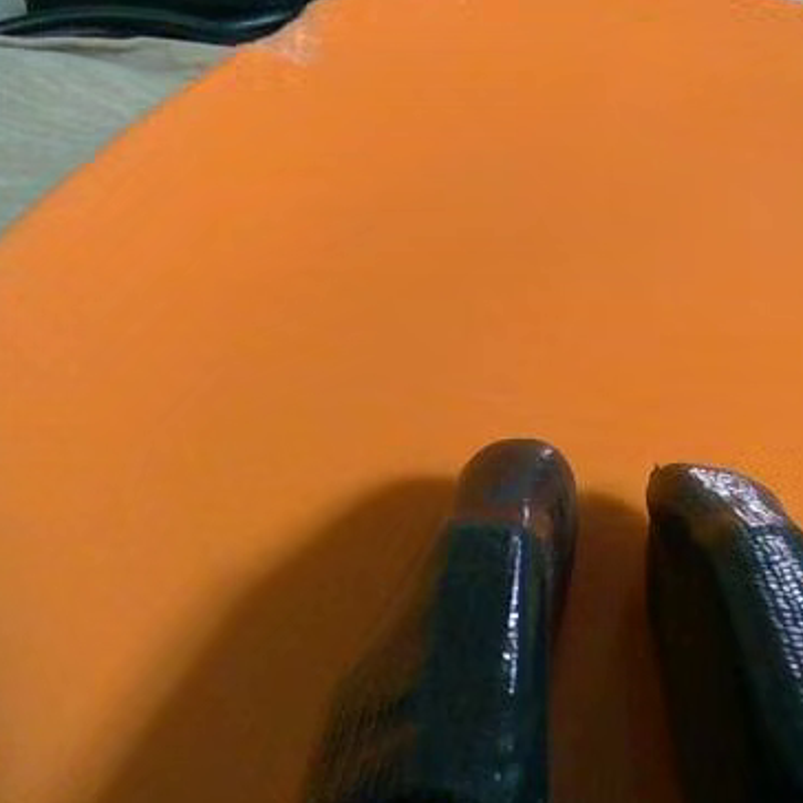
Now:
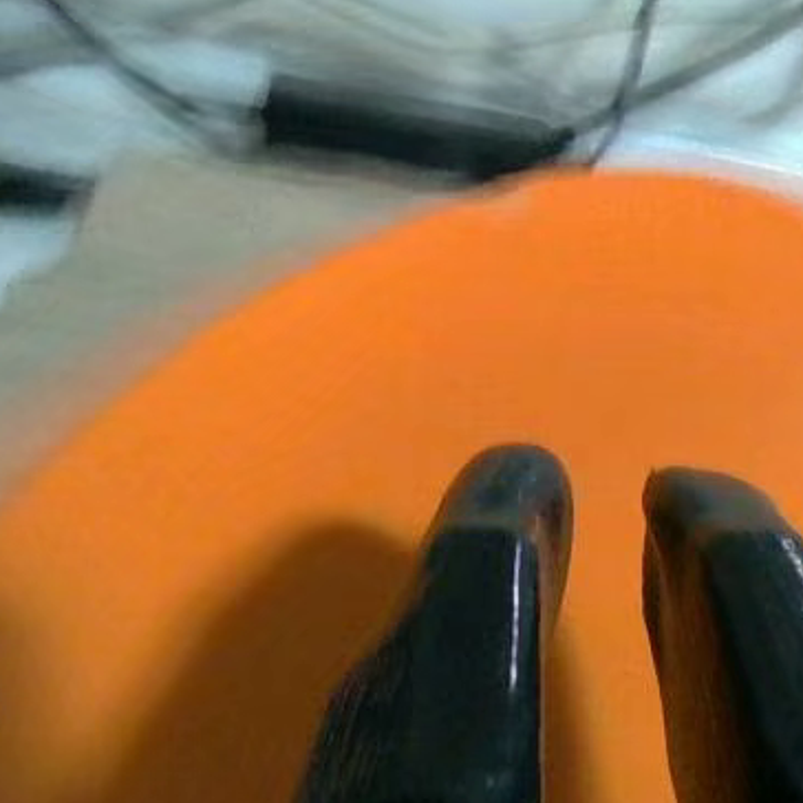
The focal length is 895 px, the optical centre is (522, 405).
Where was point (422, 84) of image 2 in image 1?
out of view
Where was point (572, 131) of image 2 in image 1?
out of view
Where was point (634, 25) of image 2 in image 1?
out of view
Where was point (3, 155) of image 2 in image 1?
out of view
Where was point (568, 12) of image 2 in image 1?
out of view
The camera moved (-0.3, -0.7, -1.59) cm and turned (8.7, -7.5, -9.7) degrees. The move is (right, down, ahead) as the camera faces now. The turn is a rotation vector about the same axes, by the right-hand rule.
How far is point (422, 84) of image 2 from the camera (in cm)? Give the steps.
Same point in image 1: out of view, so can't triangulate
Depth by eye ≈ 41.8 cm
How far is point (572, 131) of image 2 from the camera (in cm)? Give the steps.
Same point in image 1: out of view, so can't triangulate
Depth by eye ≈ 45.1 cm
